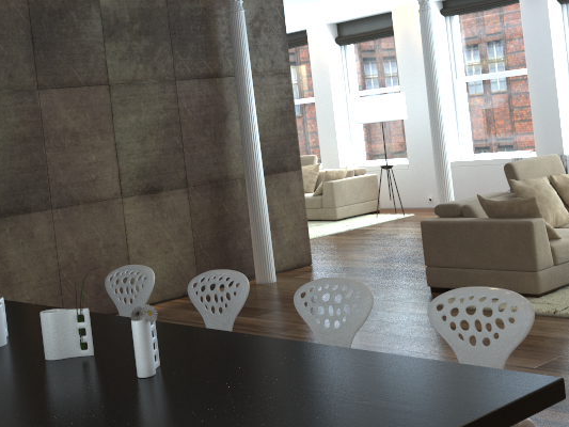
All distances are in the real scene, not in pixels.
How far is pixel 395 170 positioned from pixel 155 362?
11661 millimetres

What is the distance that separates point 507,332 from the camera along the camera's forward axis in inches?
133

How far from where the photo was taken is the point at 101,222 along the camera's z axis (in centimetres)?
811

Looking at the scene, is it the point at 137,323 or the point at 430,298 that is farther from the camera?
the point at 430,298

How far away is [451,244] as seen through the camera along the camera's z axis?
25.1 ft

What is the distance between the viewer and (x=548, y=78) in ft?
41.4

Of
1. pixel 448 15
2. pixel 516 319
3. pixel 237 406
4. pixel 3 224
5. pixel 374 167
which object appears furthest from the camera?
pixel 374 167

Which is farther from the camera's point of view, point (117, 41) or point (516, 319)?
point (117, 41)

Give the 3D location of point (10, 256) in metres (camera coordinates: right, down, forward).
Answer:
(-2.21, 0.35, 7.49)

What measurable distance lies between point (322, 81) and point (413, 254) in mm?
5980

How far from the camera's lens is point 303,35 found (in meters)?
15.9

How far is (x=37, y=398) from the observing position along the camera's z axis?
295 centimetres

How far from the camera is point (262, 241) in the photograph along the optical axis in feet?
29.7

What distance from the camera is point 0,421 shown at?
8.99 feet

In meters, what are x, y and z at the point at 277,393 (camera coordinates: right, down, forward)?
(-0.02, 0.52, 2.79)

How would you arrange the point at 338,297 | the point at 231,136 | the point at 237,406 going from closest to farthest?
the point at 237,406 < the point at 338,297 < the point at 231,136

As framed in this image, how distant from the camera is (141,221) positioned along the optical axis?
8.42 meters

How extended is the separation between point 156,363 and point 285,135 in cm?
665

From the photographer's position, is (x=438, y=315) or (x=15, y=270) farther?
(x=15, y=270)

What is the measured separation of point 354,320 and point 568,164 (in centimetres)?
943

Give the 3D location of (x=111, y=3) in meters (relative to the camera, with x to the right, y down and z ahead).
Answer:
(-1.53, -1.86, 8.19)

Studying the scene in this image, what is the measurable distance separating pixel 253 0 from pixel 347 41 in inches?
234

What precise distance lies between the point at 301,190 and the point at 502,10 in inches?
204
